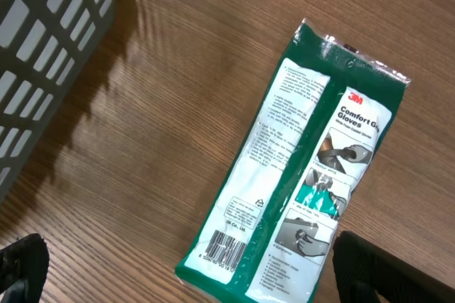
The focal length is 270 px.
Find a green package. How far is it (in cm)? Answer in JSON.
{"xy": [253, 261], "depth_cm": 27.0}
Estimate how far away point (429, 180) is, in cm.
29.7
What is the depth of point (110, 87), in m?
0.290
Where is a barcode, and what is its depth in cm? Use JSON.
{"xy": [225, 249], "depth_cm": 26.8}
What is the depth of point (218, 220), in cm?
26.9
